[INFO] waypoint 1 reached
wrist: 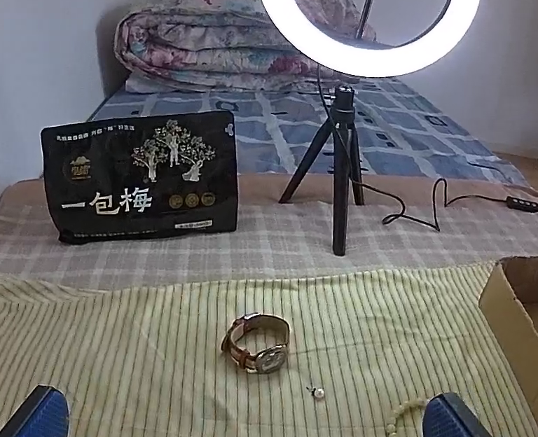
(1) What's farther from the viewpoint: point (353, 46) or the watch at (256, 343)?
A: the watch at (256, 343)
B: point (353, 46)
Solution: B: point (353, 46)
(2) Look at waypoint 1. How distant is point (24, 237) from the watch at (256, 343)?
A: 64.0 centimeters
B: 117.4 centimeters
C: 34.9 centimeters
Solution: C: 34.9 centimeters
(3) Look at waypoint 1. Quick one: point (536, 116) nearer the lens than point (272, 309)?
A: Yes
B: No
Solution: B: No
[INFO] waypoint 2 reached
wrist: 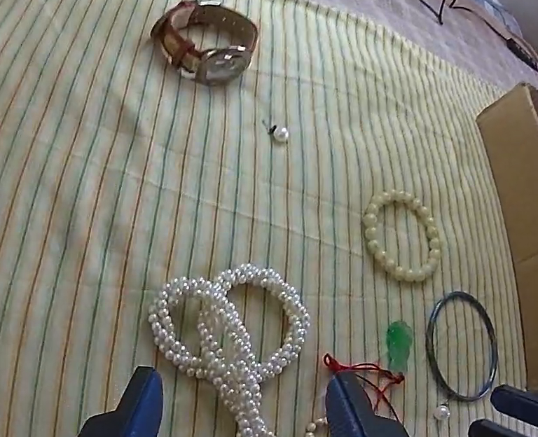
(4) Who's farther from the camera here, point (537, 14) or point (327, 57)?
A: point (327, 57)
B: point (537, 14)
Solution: B: point (537, 14)
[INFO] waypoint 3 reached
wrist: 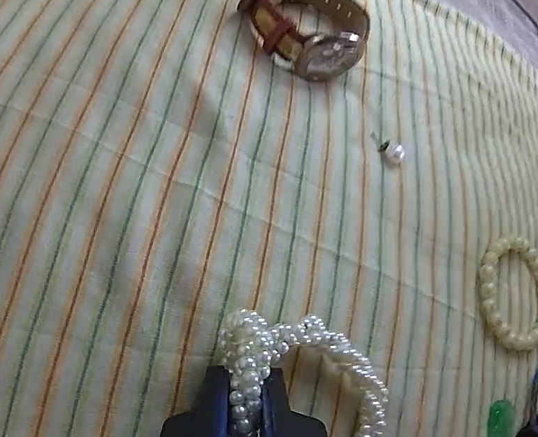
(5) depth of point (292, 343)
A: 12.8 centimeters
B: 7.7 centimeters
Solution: A: 12.8 centimeters
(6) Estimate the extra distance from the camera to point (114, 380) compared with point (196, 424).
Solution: 2.6 centimeters
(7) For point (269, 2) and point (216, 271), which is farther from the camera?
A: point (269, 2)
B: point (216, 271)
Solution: A: point (269, 2)
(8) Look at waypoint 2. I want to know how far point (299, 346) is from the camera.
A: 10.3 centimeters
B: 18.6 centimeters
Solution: B: 18.6 centimeters
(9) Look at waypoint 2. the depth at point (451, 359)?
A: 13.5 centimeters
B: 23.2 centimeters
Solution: B: 23.2 centimeters
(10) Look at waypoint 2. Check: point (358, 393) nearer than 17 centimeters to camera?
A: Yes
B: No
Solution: A: Yes
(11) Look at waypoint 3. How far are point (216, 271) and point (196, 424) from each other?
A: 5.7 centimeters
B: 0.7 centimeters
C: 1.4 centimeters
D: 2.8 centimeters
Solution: A: 5.7 centimeters
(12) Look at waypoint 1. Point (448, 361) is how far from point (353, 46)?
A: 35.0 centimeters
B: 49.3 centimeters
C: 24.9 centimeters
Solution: A: 35.0 centimeters
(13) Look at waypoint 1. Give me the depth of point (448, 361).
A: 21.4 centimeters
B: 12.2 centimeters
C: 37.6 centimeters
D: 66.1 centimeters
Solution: C: 37.6 centimeters
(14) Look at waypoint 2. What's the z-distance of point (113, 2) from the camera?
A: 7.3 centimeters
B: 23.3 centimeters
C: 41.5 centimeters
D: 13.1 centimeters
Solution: B: 23.3 centimeters
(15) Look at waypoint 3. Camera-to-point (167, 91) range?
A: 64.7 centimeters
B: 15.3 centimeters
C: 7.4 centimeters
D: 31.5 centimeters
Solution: B: 15.3 centimeters
